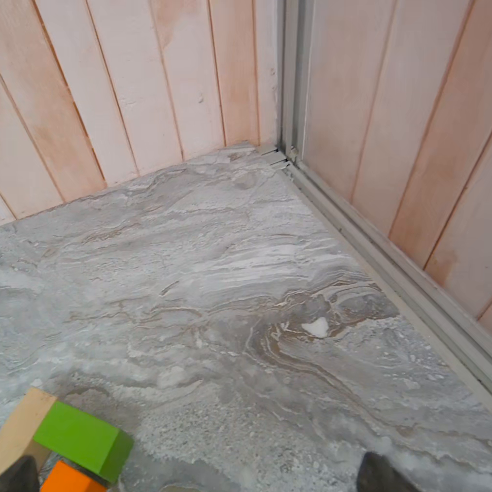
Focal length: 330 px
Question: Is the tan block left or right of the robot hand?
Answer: left

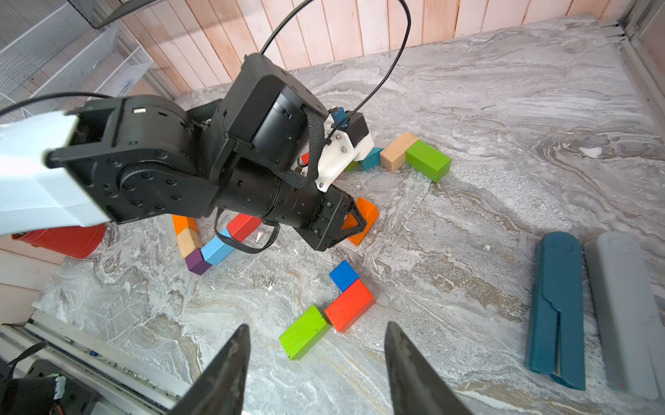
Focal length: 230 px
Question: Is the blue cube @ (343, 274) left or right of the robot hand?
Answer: right

